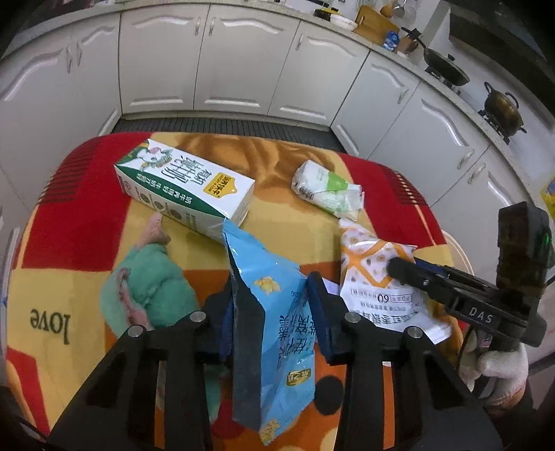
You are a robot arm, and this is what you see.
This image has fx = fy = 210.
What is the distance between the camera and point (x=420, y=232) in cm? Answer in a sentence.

The scene depth at point (x=420, y=232) is 26.1 centimeters.

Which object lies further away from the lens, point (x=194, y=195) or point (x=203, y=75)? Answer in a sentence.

Between point (x=194, y=195) and point (x=203, y=75), the object deeper in the scene is point (x=203, y=75).

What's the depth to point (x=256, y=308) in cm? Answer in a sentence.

The depth of point (x=256, y=308) is 8.8 centimeters.

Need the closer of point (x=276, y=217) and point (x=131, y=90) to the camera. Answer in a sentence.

Of point (x=276, y=217) and point (x=131, y=90), the one in front from the camera's view is point (x=276, y=217).

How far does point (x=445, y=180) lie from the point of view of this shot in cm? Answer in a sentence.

In this image, the depth of point (x=445, y=180) is roughly 63.7 centimeters.

